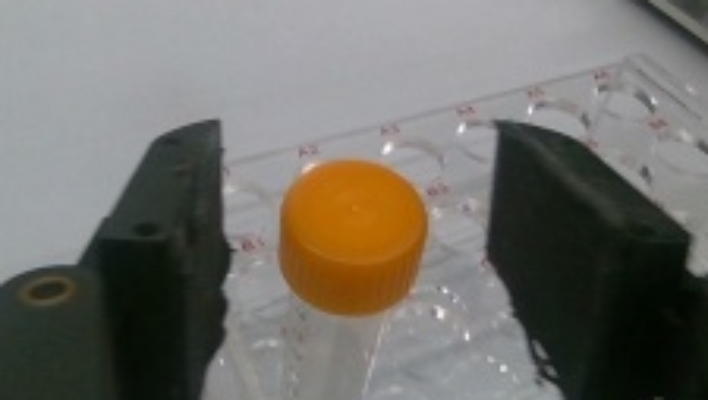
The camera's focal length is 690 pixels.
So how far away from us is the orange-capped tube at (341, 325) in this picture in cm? 10 centimetres
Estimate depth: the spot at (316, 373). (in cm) 11 centimetres
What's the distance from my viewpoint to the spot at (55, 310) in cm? 7 centimetres
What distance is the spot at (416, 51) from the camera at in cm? 34 centimetres
